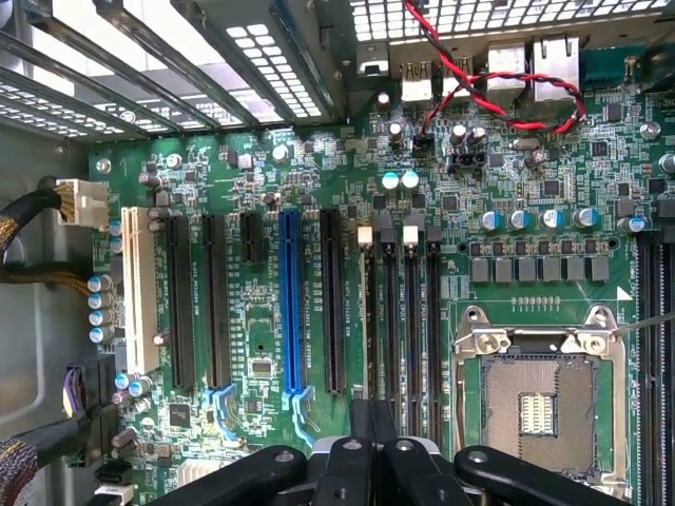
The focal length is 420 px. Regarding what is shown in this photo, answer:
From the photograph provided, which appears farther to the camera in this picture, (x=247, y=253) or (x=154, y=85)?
(x=247, y=253)

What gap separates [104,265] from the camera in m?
0.230

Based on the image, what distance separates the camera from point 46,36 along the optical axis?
0.404ft

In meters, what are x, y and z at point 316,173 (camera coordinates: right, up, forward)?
(-0.010, 0.043, 0.211)

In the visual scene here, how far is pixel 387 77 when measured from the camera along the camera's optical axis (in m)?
0.193

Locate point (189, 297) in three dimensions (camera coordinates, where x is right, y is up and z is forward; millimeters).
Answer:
(-79, -21, 222)

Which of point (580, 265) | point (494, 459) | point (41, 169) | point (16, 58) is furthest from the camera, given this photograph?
point (41, 169)

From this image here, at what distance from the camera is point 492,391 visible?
199 millimetres

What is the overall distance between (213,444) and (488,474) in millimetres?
175

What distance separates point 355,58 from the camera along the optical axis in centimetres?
18.1

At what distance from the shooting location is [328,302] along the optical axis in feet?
0.680

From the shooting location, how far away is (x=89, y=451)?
20.9 centimetres

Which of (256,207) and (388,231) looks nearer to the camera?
(388,231)

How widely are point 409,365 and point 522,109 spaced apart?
13.0 centimetres

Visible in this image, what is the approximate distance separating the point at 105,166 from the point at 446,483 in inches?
9.05

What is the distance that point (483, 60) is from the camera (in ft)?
0.583

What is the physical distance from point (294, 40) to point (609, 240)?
0.536 ft
